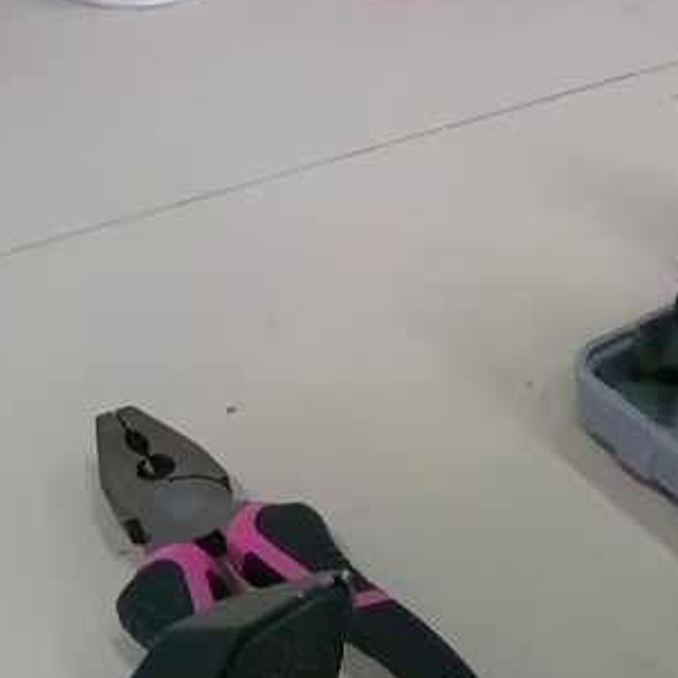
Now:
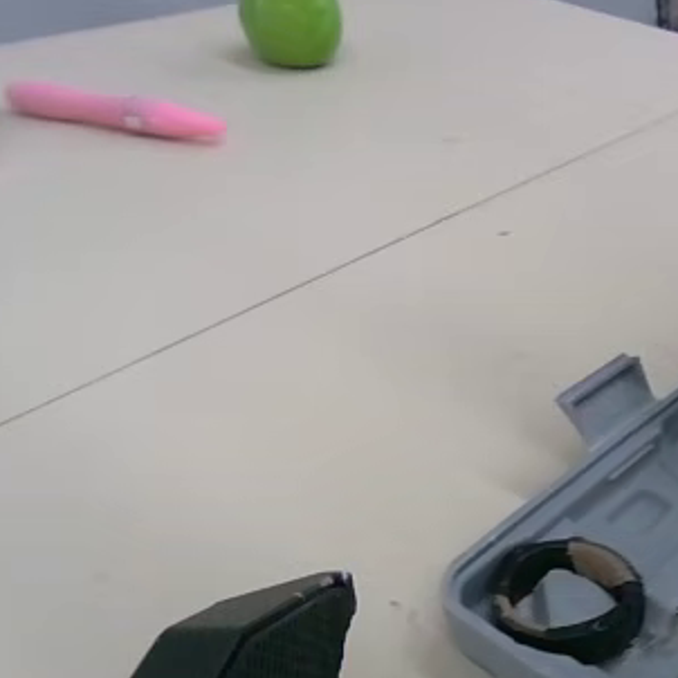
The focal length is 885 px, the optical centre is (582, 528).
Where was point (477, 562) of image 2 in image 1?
[613, 346]
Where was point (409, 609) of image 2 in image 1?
[541, 391]
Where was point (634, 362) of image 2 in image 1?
out of view
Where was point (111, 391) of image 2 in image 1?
[296, 184]
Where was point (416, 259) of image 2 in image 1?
[589, 109]
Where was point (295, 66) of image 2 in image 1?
out of view
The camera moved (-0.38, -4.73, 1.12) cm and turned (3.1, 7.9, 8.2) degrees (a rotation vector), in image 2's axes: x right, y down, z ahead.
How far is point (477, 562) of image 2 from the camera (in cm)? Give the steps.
Same point in image 1: (613, 346)
Lens distortion: small
Without the rotation = (613, 346) rotated by (-3.1, -7.9, -8.2) degrees = (468, 400)
Shift in y = 400 − 562 = -162 px
Pixels from centre = 400 − 528 = -128 px
Depth = (focal length × move down − pixels from centre × move ahead) / shift = (885 × (-4.73) − (-128) × 1.12) / (-162) = (-4186.05 − (-143.36)) / (-162) = -4042.69 / (-162) = 25.0 cm
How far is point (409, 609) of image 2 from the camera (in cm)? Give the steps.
Same point in image 1: (541, 391)
Lens distortion: small
Without the rotation = (541, 391) rotated by (-3.1, -7.9, -8.2) degrees = (402, 454)
Shift in y = 454 − 609 = -155 px
Pixels from centre = 454 − 528 = -74 px
Depth = (focal length × move down − pixels from centre × move ahead) / shift = (885 × (-4.73) − (-74) × 1.12) / (-155) = (-4186.05 − (-82.88)) / (-155) = -4103.17 / (-155) = 26.5 cm
